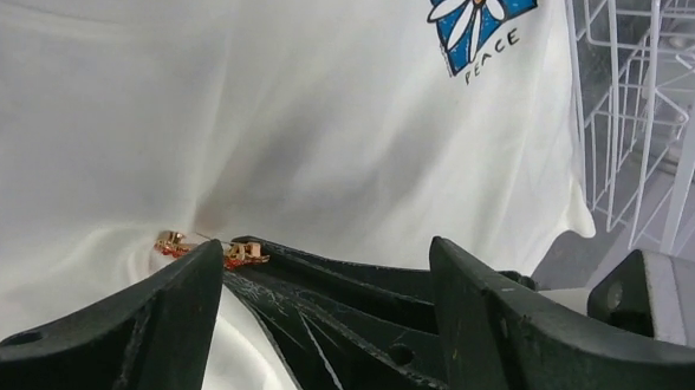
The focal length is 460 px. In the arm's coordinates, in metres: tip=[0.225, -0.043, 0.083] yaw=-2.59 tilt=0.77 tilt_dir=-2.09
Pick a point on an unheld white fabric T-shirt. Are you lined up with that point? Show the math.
Unheld white fabric T-shirt: at (330, 82)
Spot straight below the gripper: (223, 174)
Gap right in the picture ≈ 0.062 m
Gap up in the picture ≈ 0.026 m
Picture right, in the arm's axes = (cos(yaw), sin(yaw)) = (cos(-2.59), sin(-2.59)) = (-0.852, -0.524)
Picture up, in the arm's axes = (-sin(yaw), cos(yaw)) = (0.524, -0.852)
Move = gap right × picture right + gap up × picture up = 0.062 × (-0.852, -0.524) + 0.026 × (0.524, -0.852) = (-0.039, -0.055) m
New position = tip + move = (0.225, -0.043) + (-0.039, -0.055) = (0.186, -0.098) m
Length of the move = √((-0.039)² + (-0.055)²) = 0.067 m
Lined up (within 0.02 m)? 0.067 ≥ 0.02, so no
